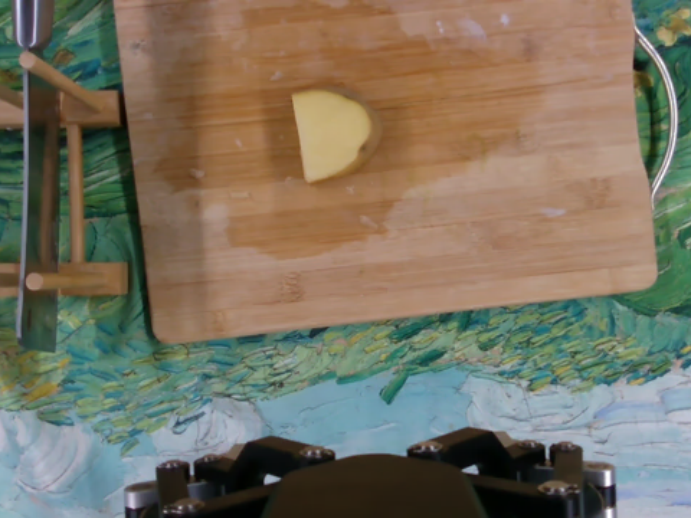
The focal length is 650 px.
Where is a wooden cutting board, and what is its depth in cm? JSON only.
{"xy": [491, 210], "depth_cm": 43.2}
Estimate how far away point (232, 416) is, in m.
0.444
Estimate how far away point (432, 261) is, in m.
0.432
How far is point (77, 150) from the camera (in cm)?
43.1
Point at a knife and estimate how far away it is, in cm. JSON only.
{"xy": [30, 38], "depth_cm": 34.8}
